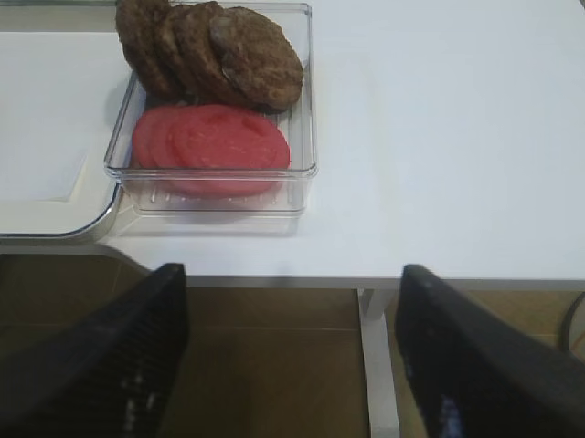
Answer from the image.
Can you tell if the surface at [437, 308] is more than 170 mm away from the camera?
No.
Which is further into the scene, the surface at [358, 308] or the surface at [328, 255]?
The surface at [358, 308].
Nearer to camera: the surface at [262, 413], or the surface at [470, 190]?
The surface at [470, 190].
